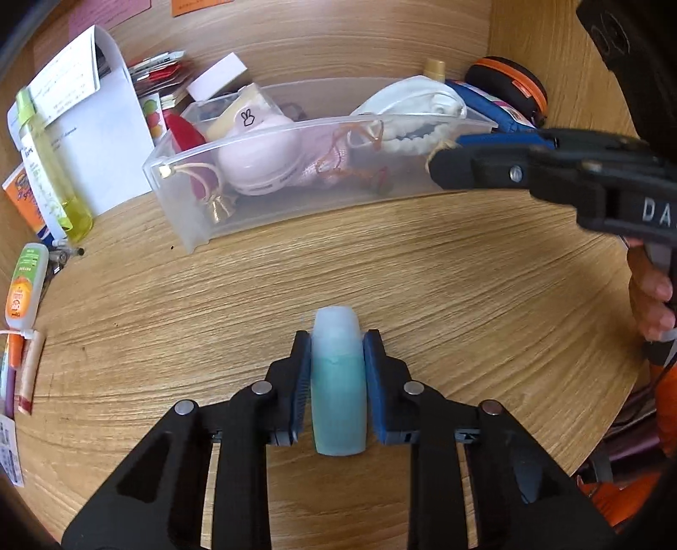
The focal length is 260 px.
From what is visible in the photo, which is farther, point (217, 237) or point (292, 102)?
point (292, 102)

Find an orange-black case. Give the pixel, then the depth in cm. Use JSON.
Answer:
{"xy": [512, 85], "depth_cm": 23.1}

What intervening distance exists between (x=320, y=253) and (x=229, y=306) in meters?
0.065

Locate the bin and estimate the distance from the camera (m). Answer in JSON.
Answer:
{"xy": [177, 203], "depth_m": 0.134}

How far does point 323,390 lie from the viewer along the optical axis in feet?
0.323

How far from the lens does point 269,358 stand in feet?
0.399

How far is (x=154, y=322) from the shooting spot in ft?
0.433

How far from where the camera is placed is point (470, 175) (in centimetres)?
8.7

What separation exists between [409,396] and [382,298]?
2.92 inches

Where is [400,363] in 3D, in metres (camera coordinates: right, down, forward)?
(0.023, 0.032, 0.091)

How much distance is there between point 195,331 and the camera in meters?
0.129

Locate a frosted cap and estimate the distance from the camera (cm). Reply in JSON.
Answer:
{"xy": [337, 331], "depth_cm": 11.2}

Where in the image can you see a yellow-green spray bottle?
(50, 169)

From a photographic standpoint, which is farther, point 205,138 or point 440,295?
point 205,138

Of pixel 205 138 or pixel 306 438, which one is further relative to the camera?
pixel 205 138

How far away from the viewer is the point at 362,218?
18.4cm

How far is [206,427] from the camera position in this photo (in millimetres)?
64

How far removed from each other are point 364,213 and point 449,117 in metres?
0.095

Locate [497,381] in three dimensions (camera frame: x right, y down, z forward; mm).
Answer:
(82, 55, 108)

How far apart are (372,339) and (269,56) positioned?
0.370m

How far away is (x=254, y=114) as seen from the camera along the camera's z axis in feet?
0.447
